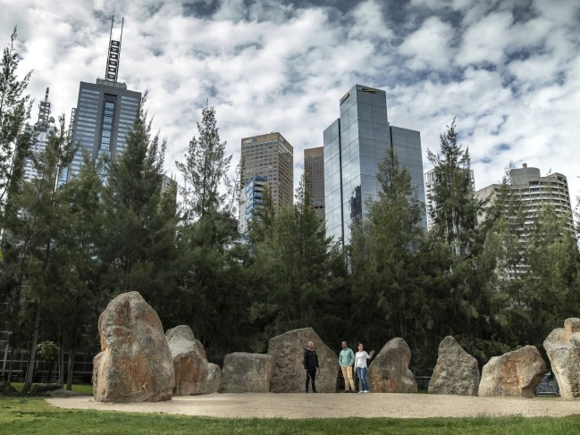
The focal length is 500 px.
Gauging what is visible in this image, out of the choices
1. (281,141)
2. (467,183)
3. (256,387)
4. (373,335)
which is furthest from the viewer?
(281,141)

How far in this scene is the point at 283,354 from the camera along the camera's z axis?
15.4m

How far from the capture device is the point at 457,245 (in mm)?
24423

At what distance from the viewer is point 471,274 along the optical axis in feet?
71.3

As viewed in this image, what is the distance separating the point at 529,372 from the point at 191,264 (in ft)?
38.5

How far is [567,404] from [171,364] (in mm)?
8177

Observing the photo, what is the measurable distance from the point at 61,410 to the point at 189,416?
2782 millimetres

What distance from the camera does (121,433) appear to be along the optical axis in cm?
578

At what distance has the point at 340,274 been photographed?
22817mm

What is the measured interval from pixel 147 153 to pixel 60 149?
355 cm

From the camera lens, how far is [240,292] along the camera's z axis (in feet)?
66.5

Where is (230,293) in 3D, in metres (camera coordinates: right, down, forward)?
(-2.44, 3.09, 20.21)

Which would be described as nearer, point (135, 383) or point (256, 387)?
point (135, 383)

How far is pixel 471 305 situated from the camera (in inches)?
809

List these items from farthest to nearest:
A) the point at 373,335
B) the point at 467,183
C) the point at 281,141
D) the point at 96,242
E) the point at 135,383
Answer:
the point at 281,141 > the point at 467,183 > the point at 373,335 > the point at 96,242 > the point at 135,383

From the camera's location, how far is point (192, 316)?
19.4 metres

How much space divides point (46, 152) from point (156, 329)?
893 centimetres

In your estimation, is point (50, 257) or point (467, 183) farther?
point (467, 183)

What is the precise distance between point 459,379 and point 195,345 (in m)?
7.82

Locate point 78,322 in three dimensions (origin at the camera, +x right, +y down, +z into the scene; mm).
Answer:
(-7144, 3527, 16550)

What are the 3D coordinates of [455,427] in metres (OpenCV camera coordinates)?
(2.03, 2.59, 6.24)

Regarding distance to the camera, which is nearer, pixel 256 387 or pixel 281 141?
pixel 256 387

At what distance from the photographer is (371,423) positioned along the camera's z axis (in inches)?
258
